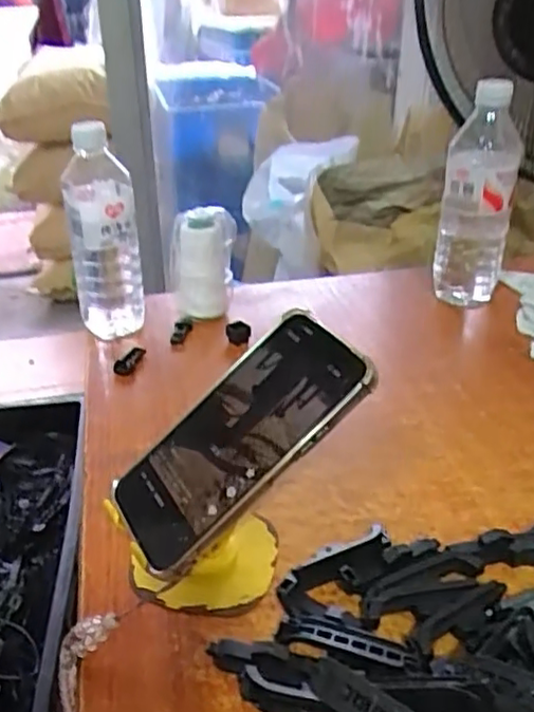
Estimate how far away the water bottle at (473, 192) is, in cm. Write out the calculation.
Opposite edges: (499, 79), (455, 306)
True size across the line of sight ≈ 24.2 cm
Apparent size = sqrt((499 - 455)^2 + (306 - 79)^2) = 231 px
Focal length ≈ 660 px
Depth = focal length * true size / apparent size = 660 * 24.2 / 231 = 69.1 cm
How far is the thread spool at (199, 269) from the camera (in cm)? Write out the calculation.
Opposite edges: (208, 206), (197, 319)
True size across the line of sight ≈ 12.3 cm
Apparent size = sqrt((208 - 197)^2 + (319 - 206)^2) = 114 px
Depth = focal length * true size / apparent size = 660 * 12.3 / 114 = 71.2 cm
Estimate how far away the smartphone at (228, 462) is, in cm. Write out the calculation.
Opposite edges: (340, 338), (135, 544)
True size across the line of sight ≈ 16.9 cm
Apparent size = sqrt((340 - 135)^2 + (544 - 338)^2) = 291 px
Depth = focal length * true size / apparent size = 660 * 16.9 / 291 = 38.3 cm
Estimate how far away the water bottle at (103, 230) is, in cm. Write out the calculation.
Opposite edges: (85, 121), (118, 339)
True size across the line of sight ≈ 22.1 cm
Apparent size = sqrt((118 - 85)^2 + (339 - 121)^2) = 220 px
Depth = focal length * true size / apparent size = 660 * 22.1 / 220 = 66.3 cm
